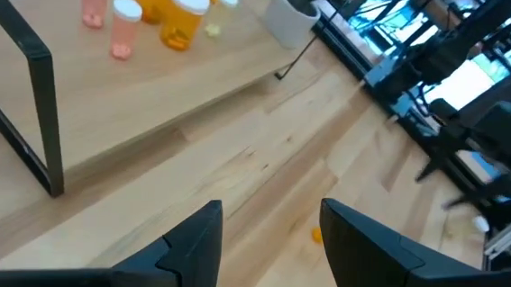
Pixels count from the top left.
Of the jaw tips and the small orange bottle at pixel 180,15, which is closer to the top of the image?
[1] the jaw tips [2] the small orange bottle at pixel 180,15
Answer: 2
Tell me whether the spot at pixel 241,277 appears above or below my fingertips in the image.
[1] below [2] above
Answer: 1
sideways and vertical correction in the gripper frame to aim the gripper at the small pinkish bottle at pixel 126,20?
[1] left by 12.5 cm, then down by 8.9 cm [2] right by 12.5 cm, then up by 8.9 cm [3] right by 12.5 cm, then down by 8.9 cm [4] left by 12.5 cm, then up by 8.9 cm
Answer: 4
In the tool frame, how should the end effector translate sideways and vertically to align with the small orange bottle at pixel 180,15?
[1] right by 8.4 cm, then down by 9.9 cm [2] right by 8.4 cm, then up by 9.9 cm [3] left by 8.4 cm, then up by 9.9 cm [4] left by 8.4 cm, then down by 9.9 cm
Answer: 3
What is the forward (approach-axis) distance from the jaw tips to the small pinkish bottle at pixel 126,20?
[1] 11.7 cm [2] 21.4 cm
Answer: 2
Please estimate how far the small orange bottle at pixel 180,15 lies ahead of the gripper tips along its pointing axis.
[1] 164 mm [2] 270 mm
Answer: 2
